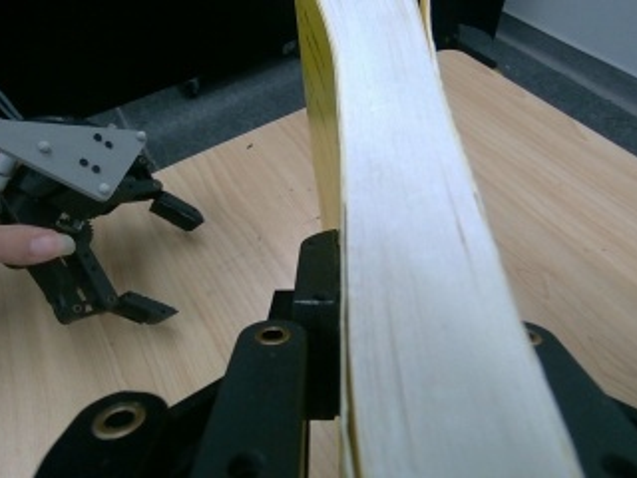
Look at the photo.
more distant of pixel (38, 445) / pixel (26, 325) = Pixel (26, 325).
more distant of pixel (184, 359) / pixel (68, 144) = Pixel (184, 359).
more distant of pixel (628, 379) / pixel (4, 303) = Pixel (4, 303).
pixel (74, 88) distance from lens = 49 inches.
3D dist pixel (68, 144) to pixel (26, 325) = 7 inches.
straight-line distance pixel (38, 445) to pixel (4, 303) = 5 inches.
